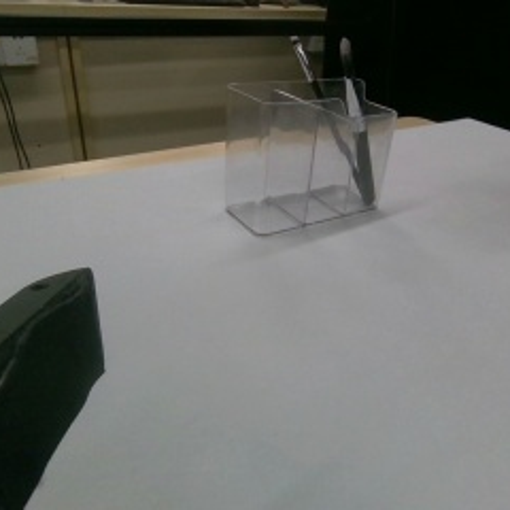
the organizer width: 13 centimetres
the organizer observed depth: 33 centimetres
